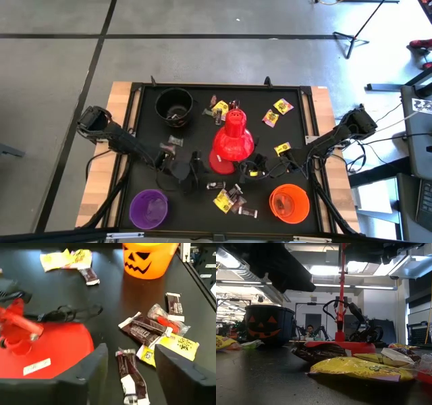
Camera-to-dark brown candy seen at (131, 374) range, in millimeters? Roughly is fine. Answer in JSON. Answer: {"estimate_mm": 208}
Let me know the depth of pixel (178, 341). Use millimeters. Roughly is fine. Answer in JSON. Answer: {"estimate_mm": 232}
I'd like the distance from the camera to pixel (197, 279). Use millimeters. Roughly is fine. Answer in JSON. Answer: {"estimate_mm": 360}
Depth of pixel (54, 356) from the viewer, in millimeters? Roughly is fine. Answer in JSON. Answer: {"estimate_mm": 202}
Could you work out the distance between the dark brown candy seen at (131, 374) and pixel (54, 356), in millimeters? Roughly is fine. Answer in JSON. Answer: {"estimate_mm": 110}
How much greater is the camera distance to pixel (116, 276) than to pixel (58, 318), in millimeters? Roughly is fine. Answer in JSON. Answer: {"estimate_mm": 142}
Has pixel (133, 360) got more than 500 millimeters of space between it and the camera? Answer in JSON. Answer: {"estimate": false}
